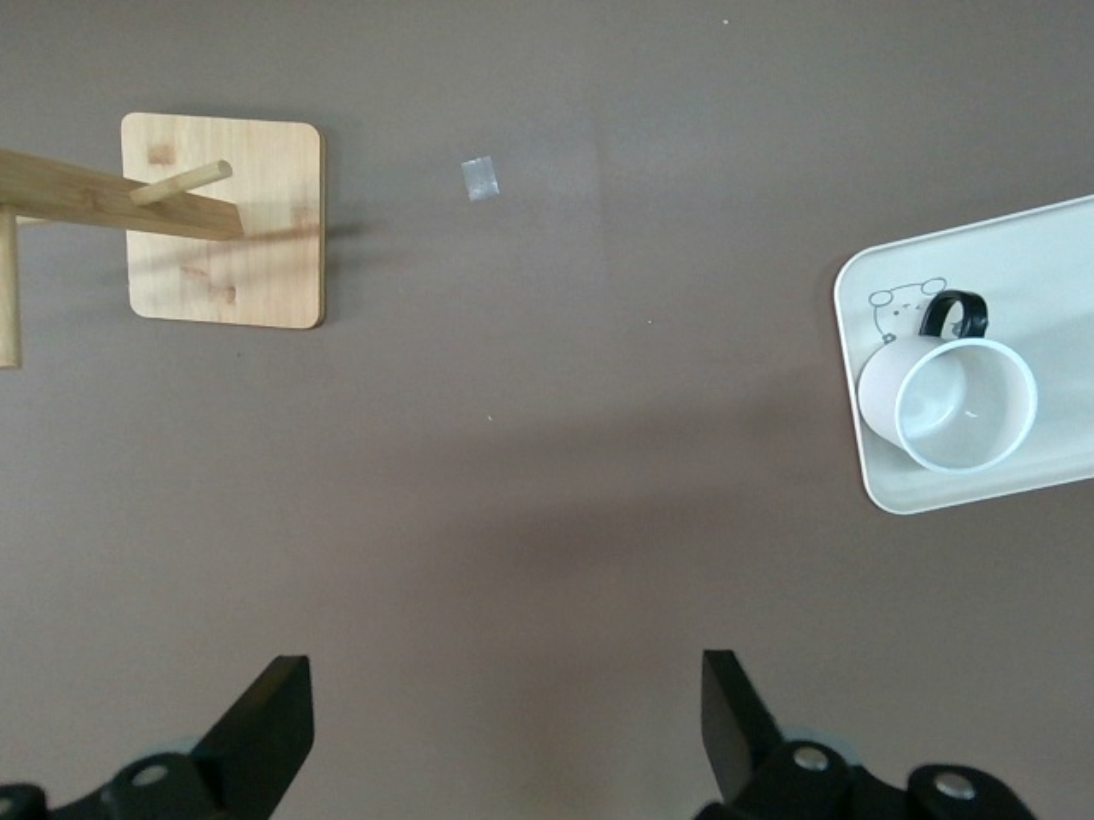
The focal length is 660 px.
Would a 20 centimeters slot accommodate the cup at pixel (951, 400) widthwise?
yes
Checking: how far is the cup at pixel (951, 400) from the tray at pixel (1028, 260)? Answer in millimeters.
Best guess: 119 millimeters.
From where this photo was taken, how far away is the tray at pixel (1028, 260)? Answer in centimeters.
Estimated at 50.4 centimeters.
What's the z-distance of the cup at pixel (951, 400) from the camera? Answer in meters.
I'd say 0.526 meters.
